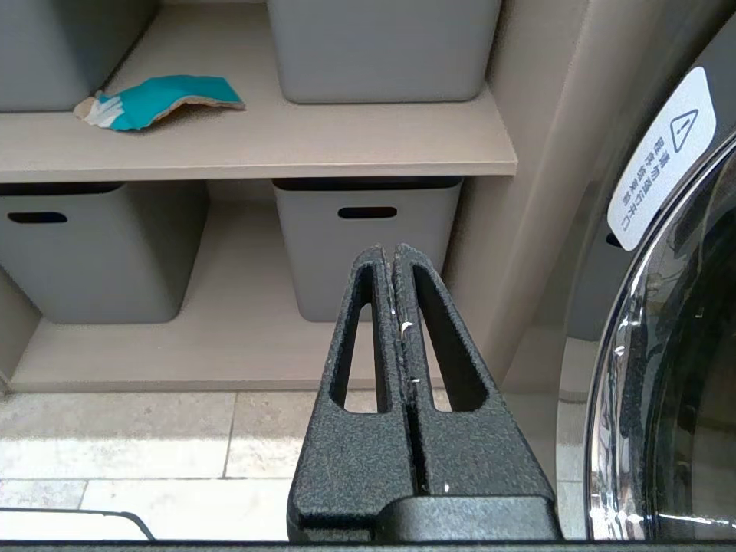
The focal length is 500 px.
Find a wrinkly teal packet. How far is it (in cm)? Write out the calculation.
Location: (130, 110)
Edges: (77, 116), (231, 87)
Apparent size = sqrt((231 - 77)^2 + (116 - 87)^2) = 157 px
Actual size ≈ 17.8 cm
Distance from the camera = focal length * actual size / apparent size = 500 * 17.8 / 157 = 56.7 cm
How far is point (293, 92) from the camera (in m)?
0.558
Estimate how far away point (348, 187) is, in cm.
63.3
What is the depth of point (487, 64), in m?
0.582
